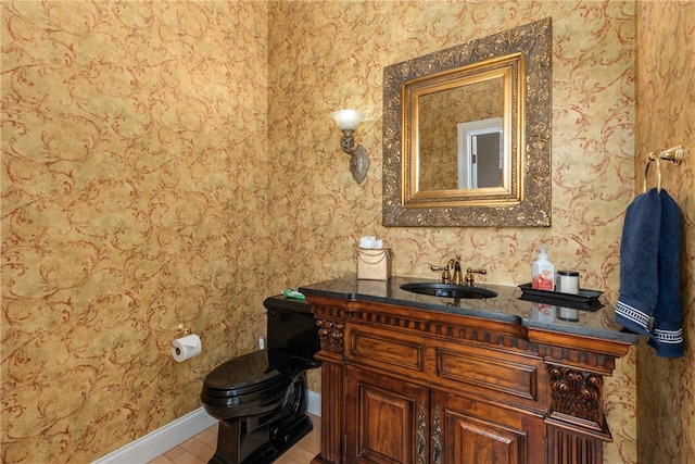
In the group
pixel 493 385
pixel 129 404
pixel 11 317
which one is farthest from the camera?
pixel 129 404

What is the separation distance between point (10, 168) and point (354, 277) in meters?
1.63

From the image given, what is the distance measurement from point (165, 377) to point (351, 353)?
1.20 meters

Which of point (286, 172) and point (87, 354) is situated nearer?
point (87, 354)

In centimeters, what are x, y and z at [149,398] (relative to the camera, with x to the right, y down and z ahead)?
(-112, 94, 179)

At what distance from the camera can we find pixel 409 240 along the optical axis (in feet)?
5.98

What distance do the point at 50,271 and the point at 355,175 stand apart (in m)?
1.59

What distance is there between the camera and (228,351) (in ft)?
7.26

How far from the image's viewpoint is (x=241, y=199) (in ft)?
7.49

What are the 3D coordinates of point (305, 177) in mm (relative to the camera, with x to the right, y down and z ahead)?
(-297, -386, 2254)

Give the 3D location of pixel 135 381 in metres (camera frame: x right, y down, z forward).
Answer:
(-1.16, 0.82, 1.73)

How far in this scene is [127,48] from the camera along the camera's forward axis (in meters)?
1.68

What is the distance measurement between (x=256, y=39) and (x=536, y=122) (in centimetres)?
205

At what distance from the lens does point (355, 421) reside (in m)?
1.44

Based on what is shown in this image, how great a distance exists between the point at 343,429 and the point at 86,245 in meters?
1.51

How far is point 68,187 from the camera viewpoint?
1.48 meters

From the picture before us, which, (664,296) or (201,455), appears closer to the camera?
(664,296)

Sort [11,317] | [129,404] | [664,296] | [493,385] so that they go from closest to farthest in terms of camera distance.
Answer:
[664,296]
[493,385]
[11,317]
[129,404]

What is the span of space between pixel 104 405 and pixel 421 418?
1.57 m

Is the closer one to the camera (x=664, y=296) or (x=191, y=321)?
(x=664, y=296)

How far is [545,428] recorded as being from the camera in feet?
3.42

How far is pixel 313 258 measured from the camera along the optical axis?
221cm

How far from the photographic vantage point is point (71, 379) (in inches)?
58.7
